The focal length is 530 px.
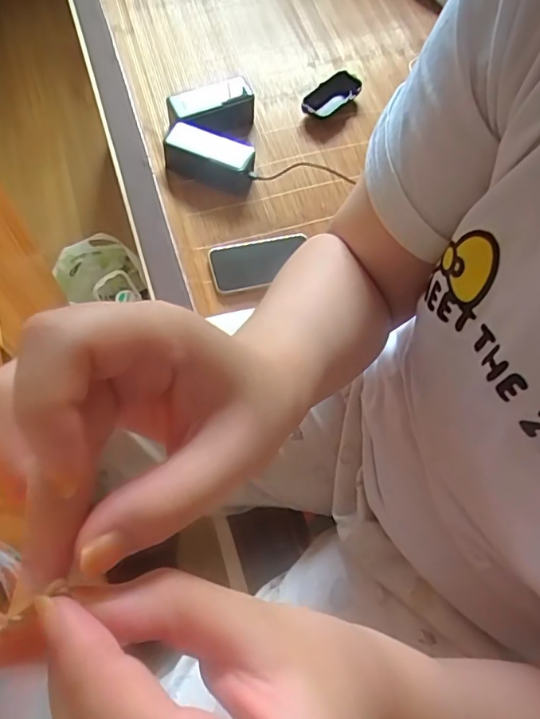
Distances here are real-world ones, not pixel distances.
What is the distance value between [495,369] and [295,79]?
0.76 metres

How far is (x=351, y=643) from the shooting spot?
0.613 ft

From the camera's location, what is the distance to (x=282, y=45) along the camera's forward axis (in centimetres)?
91.6

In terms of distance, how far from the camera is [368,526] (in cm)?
45.0

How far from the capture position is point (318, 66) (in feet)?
2.89

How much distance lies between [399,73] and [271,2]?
0.26 meters

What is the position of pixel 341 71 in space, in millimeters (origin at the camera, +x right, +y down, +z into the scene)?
(118, -476, 875)

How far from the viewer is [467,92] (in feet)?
0.89

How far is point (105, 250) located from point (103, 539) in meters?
0.95

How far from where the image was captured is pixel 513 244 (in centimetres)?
27.2

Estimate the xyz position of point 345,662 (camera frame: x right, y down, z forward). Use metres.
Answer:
(0.024, 0.098, 0.170)

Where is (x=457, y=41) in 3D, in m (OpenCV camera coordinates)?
(0.095, -0.160, 0.267)

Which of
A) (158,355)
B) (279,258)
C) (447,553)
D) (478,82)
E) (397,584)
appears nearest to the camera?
(158,355)

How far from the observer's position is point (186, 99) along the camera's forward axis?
31.53 inches

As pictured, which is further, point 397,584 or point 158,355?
point 397,584

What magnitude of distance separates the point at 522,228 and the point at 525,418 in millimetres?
100

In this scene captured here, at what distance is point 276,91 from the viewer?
866 mm

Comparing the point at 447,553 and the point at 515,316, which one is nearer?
the point at 515,316

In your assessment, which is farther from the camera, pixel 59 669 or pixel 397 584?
pixel 397 584

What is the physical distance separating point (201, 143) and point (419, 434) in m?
0.58

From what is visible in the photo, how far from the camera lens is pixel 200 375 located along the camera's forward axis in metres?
0.18

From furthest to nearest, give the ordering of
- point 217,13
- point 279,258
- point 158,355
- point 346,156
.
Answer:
point 217,13
point 346,156
point 279,258
point 158,355

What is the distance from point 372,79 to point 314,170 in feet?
0.79
